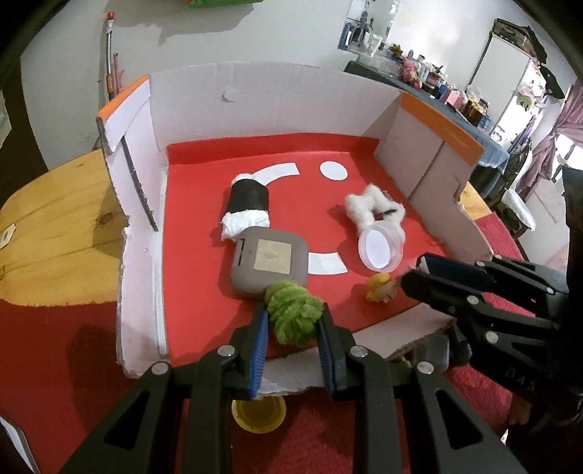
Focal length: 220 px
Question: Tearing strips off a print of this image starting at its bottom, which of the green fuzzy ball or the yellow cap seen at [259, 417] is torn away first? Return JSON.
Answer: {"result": "the yellow cap"}

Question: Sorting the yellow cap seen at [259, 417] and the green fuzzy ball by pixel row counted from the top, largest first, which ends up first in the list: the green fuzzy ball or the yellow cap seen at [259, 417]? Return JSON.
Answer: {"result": "the yellow cap"}

